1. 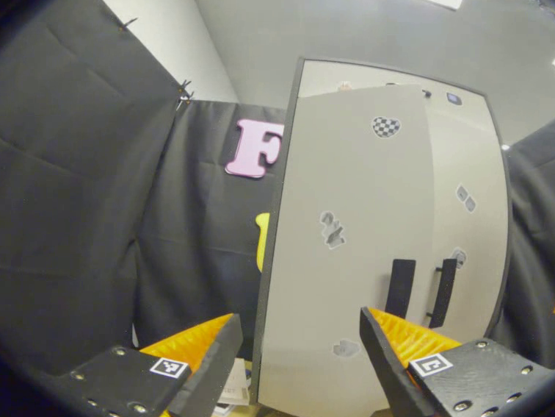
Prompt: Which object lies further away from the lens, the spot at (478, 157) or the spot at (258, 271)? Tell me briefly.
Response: The farther one is the spot at (258, 271).

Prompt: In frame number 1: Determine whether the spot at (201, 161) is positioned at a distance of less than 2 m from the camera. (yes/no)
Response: yes

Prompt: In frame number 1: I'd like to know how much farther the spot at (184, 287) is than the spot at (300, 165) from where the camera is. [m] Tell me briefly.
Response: My estimate is 0.419 m.

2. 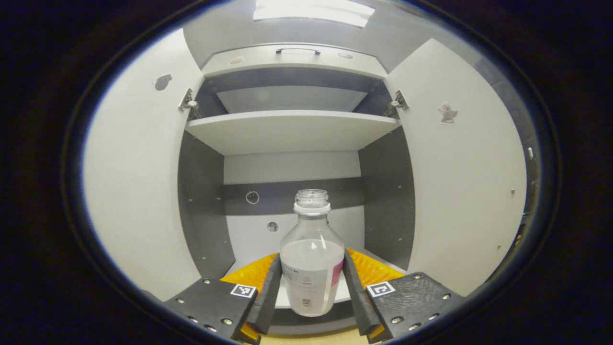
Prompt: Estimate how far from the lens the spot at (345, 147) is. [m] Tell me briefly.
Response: About 0.500 m.

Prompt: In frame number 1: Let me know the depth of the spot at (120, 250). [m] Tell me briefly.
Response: About 0.773 m from the camera.

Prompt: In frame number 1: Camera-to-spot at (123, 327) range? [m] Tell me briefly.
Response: The camera is 0.694 m from the spot at (123, 327).

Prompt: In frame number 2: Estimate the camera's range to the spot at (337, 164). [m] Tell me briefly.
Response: 0.520 m, roughly.

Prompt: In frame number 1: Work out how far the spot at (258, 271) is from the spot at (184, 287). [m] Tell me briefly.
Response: 0.322 m

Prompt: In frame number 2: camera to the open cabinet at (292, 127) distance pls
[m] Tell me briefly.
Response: It's about 0.323 m away.

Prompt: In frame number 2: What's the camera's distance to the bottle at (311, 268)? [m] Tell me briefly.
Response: The camera is 0.104 m from the bottle at (311, 268).

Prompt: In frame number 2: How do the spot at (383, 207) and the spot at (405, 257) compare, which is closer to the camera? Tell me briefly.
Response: The spot at (405, 257) sits closer.

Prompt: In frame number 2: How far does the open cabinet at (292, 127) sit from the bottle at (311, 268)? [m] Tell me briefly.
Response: Estimated: 0.304 m.

